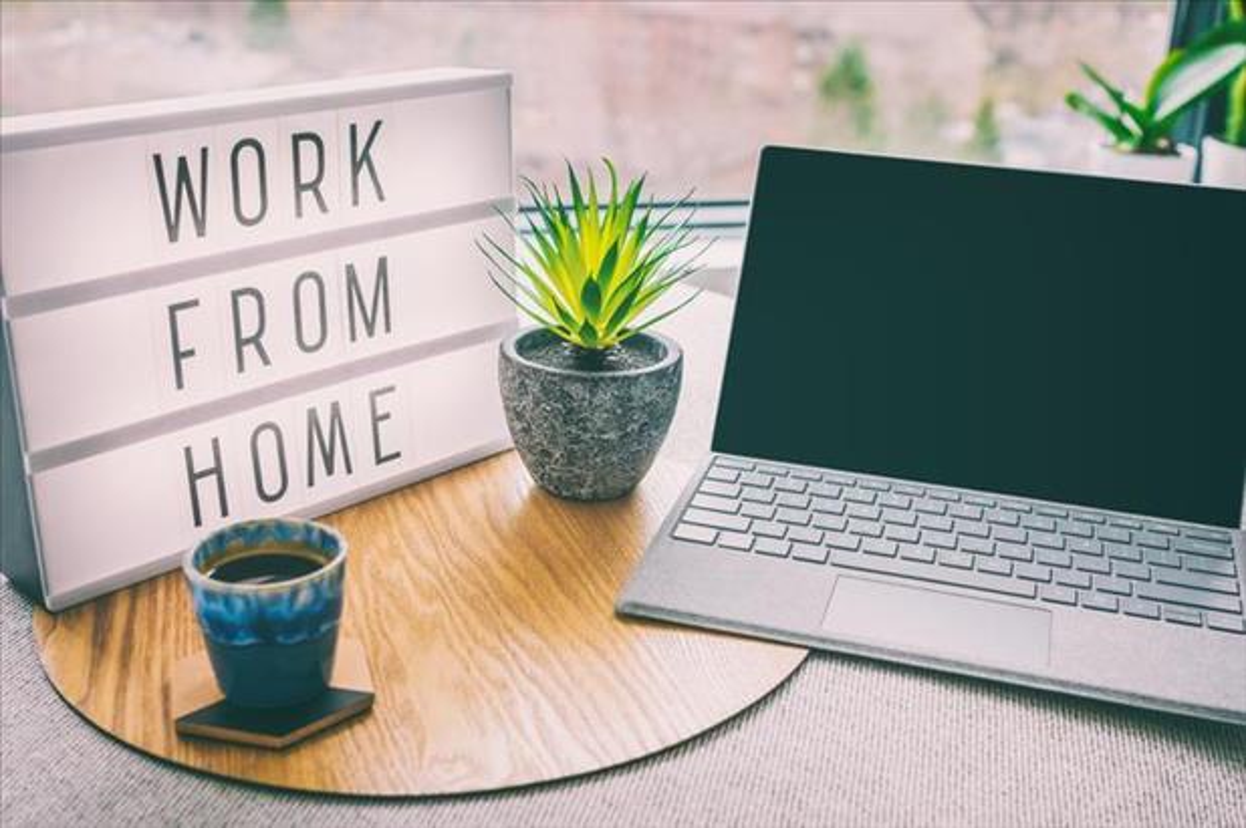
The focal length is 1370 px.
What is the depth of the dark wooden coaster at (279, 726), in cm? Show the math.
Edges: (171, 707), (373, 685)
Actual size ≈ 10.2 cm
Size in the image = √((373 − 171)² + (707 − 685)²) = 203 px
Distance from the camera = focal length × actual size ÷ size in the image = 1370 × 10.2 ÷ 203 = 68.8 cm
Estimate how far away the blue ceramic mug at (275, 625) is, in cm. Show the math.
Edges: (266, 518), (266, 709)
Actual size ≈ 9.5 cm
Size in the image = 709 − 518 = 191 px
Distance from the camera = focal length × actual size ÷ size in the image = 1370 × 9.5 ÷ 191 = 68.1 cm
